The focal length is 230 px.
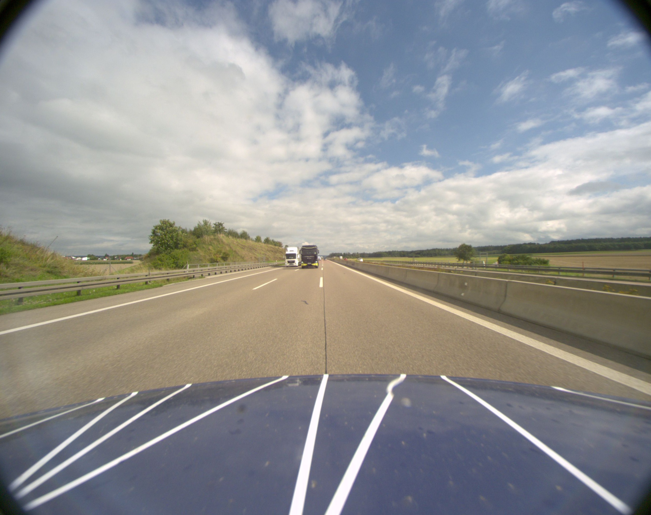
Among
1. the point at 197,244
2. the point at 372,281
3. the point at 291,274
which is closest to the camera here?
the point at 372,281

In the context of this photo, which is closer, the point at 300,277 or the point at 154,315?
the point at 154,315

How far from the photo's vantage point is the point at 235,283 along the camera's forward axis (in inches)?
654

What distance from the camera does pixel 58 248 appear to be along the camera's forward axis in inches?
618

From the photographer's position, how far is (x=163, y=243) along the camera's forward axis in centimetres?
4572

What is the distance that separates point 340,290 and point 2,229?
21.2 meters

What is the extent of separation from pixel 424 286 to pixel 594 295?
5.12 meters

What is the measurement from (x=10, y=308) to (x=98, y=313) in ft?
19.0

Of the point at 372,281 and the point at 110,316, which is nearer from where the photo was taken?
the point at 110,316

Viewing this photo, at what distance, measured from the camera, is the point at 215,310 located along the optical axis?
7.69 metres

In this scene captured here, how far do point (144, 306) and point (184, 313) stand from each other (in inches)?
116

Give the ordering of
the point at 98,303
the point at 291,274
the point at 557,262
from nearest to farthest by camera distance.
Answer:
the point at 98,303
the point at 291,274
the point at 557,262

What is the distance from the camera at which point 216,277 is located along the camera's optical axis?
2192 cm

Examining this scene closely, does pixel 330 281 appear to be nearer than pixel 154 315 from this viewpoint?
No

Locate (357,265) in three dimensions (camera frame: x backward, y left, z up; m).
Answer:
(-31.51, -4.24, -0.69)

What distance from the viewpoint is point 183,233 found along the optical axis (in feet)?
170

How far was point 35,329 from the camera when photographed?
20.4 feet

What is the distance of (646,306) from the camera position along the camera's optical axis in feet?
15.8

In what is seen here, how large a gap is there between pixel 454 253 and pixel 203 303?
79528mm

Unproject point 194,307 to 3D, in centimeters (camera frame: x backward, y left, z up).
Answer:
(-836, 484, -174)

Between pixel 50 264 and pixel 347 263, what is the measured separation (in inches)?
1466

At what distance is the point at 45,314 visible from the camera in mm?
8002

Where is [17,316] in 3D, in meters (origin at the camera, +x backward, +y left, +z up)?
(-7.81, 10.58, -1.93)
